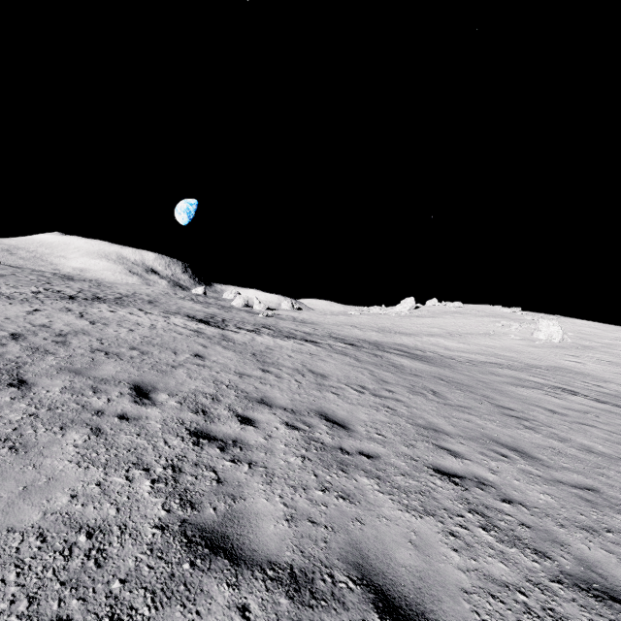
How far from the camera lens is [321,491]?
4090mm

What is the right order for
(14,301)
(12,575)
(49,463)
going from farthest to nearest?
1. (14,301)
2. (49,463)
3. (12,575)

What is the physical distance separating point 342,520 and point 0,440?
433cm

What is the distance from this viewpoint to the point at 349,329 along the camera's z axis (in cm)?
3656

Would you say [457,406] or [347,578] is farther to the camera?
[457,406]

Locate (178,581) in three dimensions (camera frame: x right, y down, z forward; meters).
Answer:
(-1.07, 2.19, 2.50)

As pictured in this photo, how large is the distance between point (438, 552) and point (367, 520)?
79cm

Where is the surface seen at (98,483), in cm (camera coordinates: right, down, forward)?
(-235, 192, 345)

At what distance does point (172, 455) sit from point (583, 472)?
26.0ft

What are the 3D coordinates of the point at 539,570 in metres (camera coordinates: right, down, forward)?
(2.51, 2.84, 3.40)

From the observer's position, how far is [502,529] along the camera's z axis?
4.00m

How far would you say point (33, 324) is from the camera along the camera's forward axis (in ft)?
34.7

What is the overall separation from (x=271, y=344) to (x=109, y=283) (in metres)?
44.5

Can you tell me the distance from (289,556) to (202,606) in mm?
880

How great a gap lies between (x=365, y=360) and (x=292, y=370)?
5.87 m

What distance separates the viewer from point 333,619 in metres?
2.44

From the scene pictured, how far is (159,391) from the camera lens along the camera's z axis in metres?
6.55

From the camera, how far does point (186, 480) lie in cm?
380

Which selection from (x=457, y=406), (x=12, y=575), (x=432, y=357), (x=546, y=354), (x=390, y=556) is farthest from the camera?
(x=546, y=354)

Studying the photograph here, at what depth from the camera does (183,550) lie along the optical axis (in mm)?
2803

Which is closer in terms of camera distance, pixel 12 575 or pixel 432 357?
pixel 12 575

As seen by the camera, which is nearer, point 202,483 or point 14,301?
point 202,483

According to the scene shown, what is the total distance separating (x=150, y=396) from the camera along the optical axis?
6.20 m
